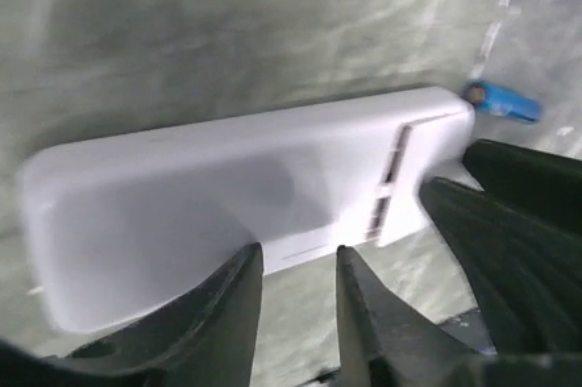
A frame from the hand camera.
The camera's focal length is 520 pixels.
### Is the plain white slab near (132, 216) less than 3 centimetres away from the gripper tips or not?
no

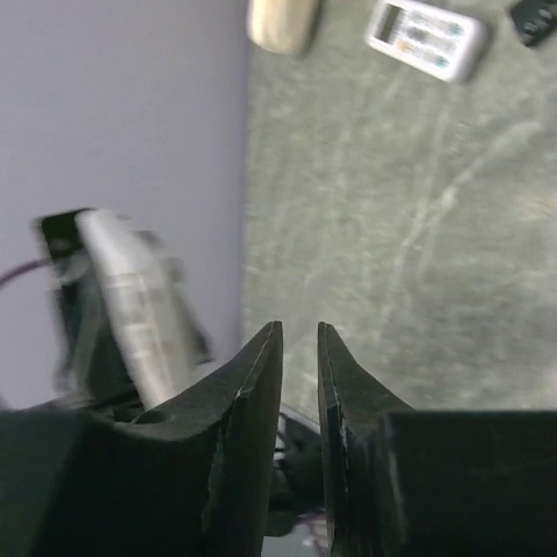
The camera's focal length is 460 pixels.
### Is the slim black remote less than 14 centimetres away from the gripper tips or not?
no

